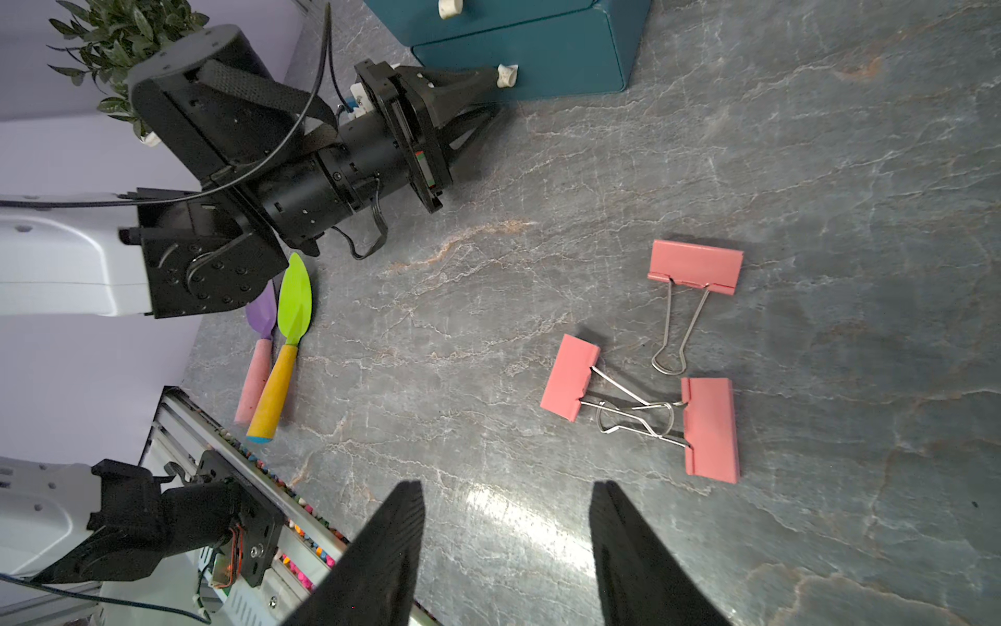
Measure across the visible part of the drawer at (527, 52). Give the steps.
True span ≈ 18.4 cm
Edge pixels: (421, 62), (638, 43)
Span in the image = √((638 - 421)² + (62 - 43)²) = 218 px
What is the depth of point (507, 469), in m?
0.26
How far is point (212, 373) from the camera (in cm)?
52.9
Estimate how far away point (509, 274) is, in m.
0.30
